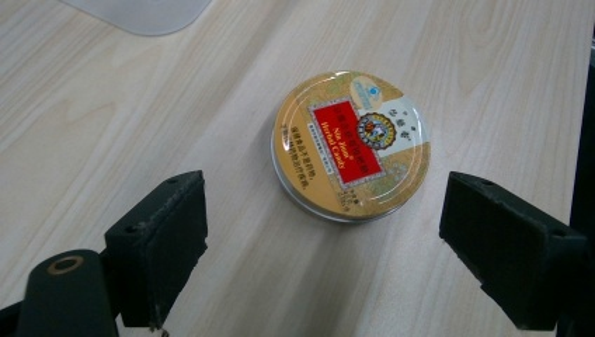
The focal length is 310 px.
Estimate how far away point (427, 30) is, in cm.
19.1
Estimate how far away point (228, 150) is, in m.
0.152
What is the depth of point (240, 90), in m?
0.165
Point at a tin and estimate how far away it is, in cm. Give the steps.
Location: (351, 145)
Opposite edges: (278, 111), (420, 182)
Size in pixels = √((420 − 278)² + (182 − 111)²) = 159 px
True size ≈ 6.8 cm
Distance from the camera = focal length × true size ÷ size in pixels = 310 × 6.8 ÷ 159 = 13.3 cm
